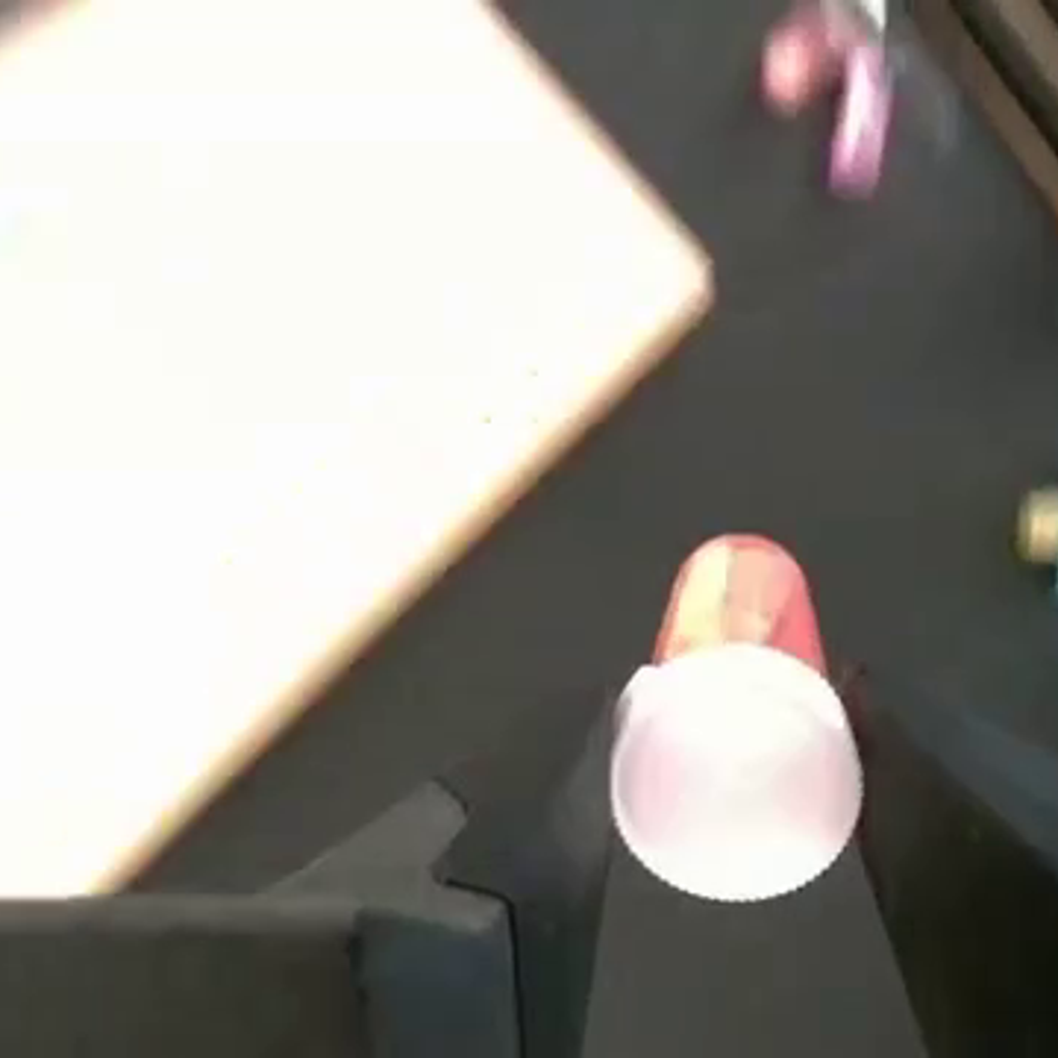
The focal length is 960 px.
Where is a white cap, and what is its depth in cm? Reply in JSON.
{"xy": [733, 747], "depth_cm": 9.2}
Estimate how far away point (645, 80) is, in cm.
40.2
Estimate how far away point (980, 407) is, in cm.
45.7
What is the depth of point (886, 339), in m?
0.44
